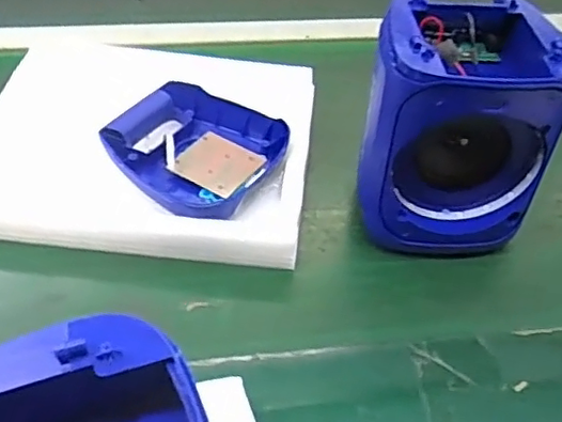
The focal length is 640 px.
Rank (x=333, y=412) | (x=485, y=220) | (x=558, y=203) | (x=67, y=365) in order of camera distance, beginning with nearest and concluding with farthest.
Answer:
1. (x=67, y=365)
2. (x=333, y=412)
3. (x=485, y=220)
4. (x=558, y=203)

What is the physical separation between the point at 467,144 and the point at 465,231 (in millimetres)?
88

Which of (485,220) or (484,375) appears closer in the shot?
(484,375)

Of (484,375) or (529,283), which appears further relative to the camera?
(529,283)

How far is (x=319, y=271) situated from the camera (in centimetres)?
65.4

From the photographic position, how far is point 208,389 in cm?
50.6

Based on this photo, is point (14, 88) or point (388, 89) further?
point (14, 88)

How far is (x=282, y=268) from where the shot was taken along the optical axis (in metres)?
0.657

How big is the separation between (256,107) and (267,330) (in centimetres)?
27.6

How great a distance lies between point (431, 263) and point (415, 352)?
113 millimetres

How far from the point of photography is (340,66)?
0.880m

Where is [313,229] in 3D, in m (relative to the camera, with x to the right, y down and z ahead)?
(0.036, 0.020, 0.696)

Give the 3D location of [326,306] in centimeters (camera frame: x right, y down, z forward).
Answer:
(4.4, 9.2, 61.7)

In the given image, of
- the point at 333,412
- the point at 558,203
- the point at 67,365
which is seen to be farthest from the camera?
the point at 558,203

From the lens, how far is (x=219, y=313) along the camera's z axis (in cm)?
62.2

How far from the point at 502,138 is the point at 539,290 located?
0.159 meters

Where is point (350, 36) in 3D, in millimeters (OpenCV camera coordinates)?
(102, -252, 927)

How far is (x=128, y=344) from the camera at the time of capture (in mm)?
314

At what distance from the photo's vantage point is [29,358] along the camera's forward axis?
0.307 m

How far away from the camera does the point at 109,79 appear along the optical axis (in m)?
0.802

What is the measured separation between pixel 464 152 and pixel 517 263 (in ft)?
0.455

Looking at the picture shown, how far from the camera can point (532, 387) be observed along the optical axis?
56.7 centimetres

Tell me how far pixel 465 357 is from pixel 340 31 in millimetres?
547
